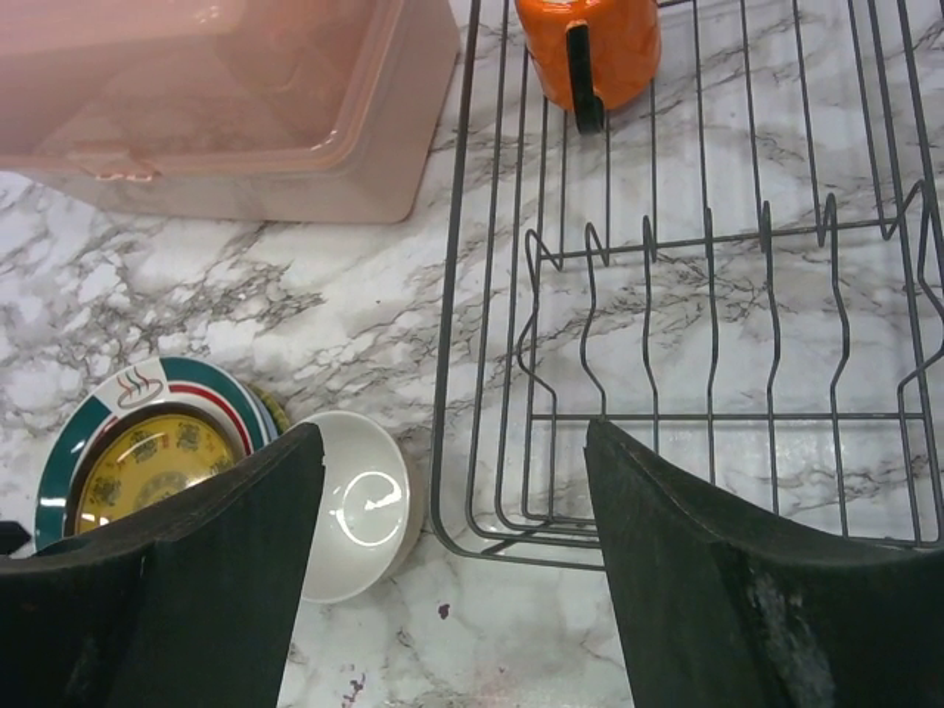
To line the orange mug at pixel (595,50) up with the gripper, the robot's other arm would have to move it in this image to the left.
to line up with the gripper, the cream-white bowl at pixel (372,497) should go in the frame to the right.
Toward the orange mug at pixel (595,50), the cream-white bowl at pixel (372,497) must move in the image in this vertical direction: up.
